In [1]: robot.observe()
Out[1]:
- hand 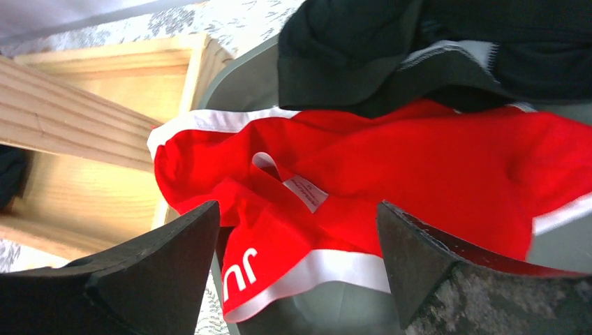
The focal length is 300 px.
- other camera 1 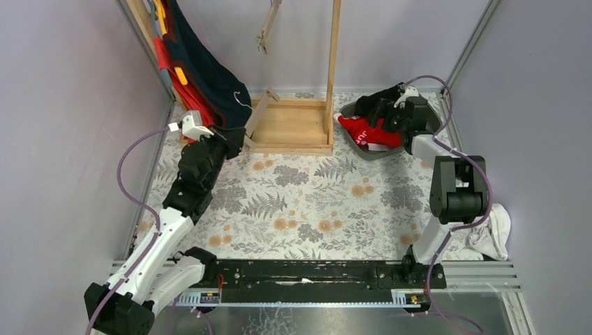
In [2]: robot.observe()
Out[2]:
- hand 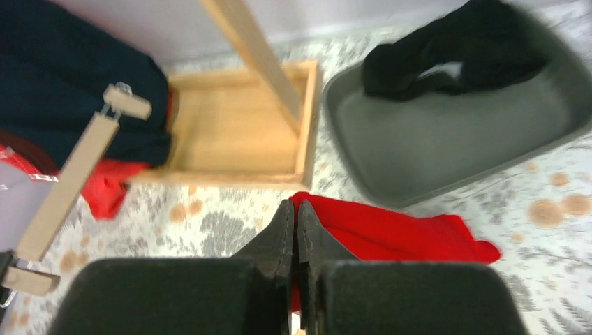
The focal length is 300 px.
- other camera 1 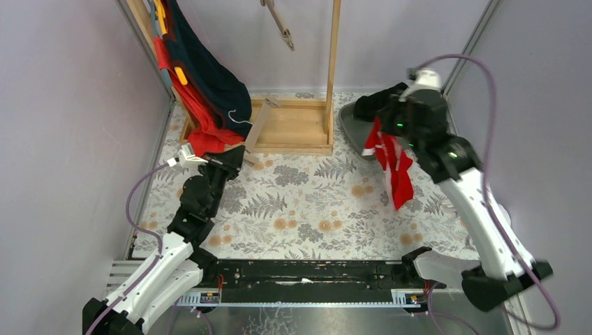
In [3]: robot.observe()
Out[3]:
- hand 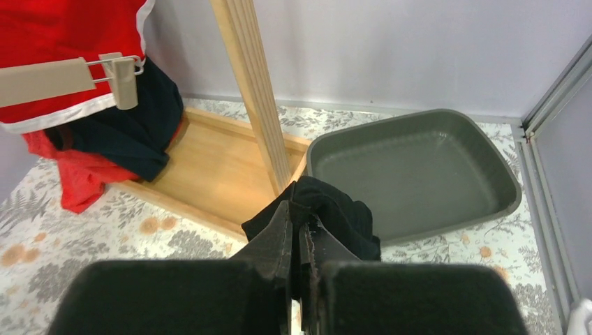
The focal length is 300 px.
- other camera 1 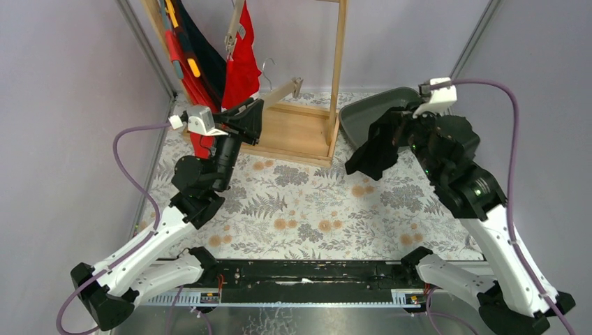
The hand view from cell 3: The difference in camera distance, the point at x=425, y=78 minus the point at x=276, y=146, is 6.9 inches.
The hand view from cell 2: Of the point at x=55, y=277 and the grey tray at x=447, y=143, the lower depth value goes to the point at x=55, y=277.
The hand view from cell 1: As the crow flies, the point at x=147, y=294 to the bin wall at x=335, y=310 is 7.6 inches.
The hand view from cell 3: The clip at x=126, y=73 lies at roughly 12.2 inches from the camera.
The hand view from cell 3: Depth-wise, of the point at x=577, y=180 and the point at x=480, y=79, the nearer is the point at x=577, y=180.
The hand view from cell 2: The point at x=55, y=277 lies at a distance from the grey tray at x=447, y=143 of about 22.2 inches.
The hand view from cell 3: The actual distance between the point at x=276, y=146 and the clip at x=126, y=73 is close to 9.4 inches.
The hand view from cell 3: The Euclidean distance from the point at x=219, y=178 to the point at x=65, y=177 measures 12.5 inches.
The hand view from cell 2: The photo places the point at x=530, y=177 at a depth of 17.3 inches.
